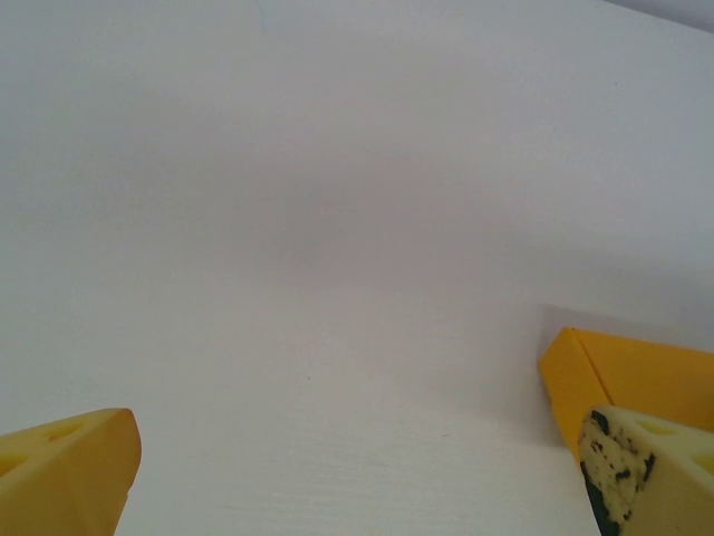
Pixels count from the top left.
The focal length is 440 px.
1. What depth would a depth sensor at the camera report for point [472, 125] in cm?
36.4cm
2. What depth would a depth sensor at the camera report for point [625, 189] in cm?
37.6cm
3. What depth would a depth sensor at the camera report for point [104, 66] in cm?
31.4cm
4. What depth would a depth sensor at the camera report for point [251, 190] in cm?
30.7cm
